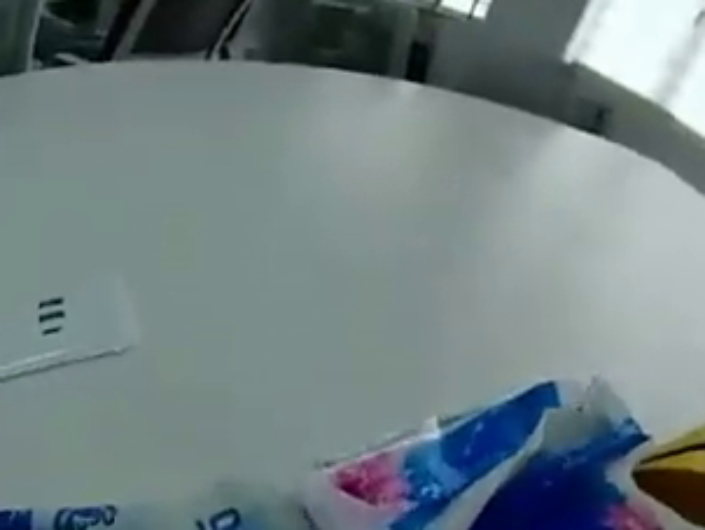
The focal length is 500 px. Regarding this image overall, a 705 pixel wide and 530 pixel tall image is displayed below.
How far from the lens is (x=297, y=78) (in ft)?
2.09

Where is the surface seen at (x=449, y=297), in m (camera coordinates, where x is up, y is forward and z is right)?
(-0.018, 0.282, 0.055)

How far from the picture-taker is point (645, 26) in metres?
1.91

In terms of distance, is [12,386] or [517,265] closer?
[12,386]

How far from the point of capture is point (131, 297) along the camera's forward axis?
0.764 feet

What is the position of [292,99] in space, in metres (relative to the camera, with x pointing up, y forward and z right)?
(0.193, 0.547, -0.072)

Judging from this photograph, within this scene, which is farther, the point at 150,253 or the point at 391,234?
the point at 391,234

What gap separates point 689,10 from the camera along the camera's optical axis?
1664 mm

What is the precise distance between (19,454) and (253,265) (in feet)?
0.51

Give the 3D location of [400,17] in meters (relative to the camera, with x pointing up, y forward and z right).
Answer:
(0.703, 1.262, 0.102)

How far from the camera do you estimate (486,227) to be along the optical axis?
0.37 m

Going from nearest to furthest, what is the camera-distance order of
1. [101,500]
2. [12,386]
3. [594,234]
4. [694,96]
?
[101,500] → [12,386] → [594,234] → [694,96]

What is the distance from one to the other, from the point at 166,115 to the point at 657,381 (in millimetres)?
473

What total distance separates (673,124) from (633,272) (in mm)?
1867

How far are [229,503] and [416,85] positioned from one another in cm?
71.6

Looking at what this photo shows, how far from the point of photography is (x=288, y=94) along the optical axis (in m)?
0.56

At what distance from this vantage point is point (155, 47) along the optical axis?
4.936 feet

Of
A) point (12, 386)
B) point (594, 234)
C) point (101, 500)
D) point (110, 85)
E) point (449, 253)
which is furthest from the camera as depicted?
point (110, 85)

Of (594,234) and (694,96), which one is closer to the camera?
(594,234)

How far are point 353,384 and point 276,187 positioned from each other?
18.4 centimetres

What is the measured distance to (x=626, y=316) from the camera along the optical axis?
12.64 inches

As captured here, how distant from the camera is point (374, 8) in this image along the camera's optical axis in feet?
4.20

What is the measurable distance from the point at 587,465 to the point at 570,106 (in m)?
2.43
